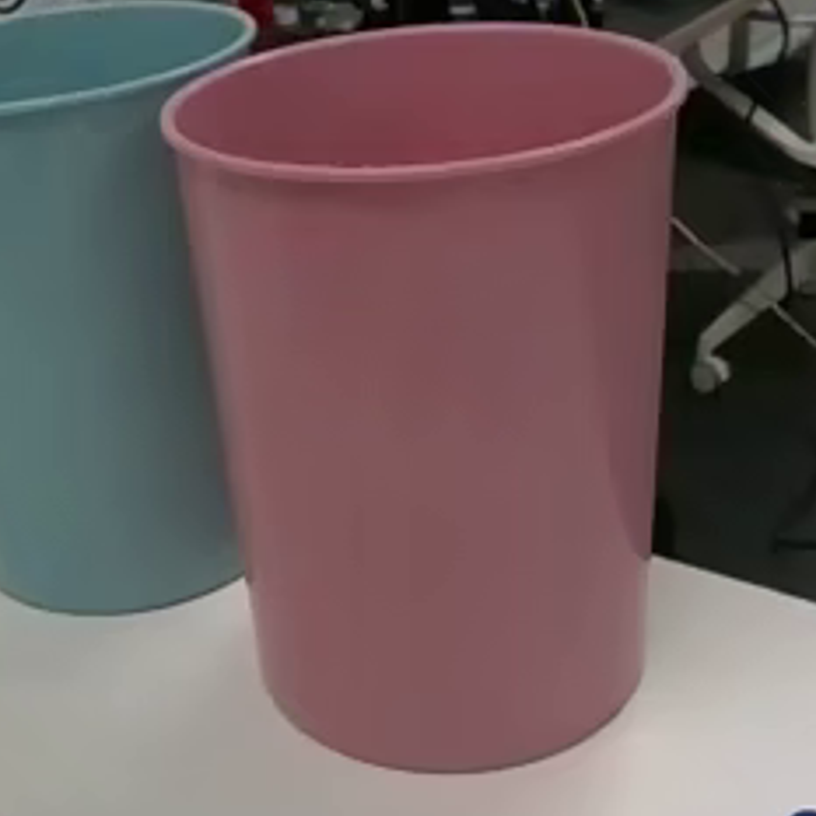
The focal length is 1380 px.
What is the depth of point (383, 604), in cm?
44.9
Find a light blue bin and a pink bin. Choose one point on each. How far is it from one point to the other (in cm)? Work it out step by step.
Light blue bin: at (36, 225), depth ≈ 49.7 cm
Pink bin: at (432, 323), depth ≈ 38.9 cm
Offset in the image plane ≈ 13.7 cm
Depth offset = 49.7 - 38.9 = 10.8 cm
Distance = sqrt(offset in the image plane^2 + depth offset^2) = sqrt(13.7^2 + 10.8^2) = 17.4 cm
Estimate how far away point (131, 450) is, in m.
0.548
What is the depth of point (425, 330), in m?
0.391
